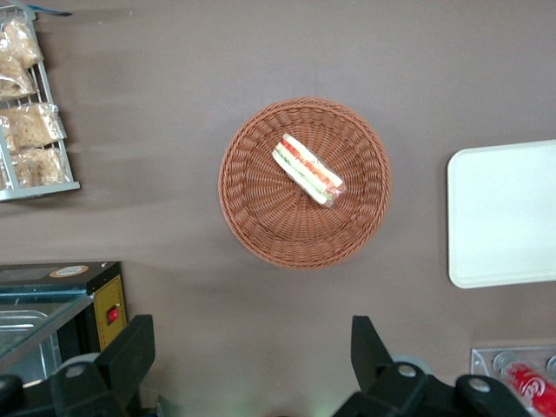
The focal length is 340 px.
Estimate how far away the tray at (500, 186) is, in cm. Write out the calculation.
Physical span ≈ 26.7 cm
Edges: (501, 146), (501, 284)
Span in pixels = 284 − 146 = 138 px
Distance from the camera = focal length × physical span / span in pixels = 340 × 26.7 / 138 = 65.8 cm
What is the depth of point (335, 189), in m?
0.50
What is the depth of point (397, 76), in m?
0.59
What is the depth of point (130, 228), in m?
0.65
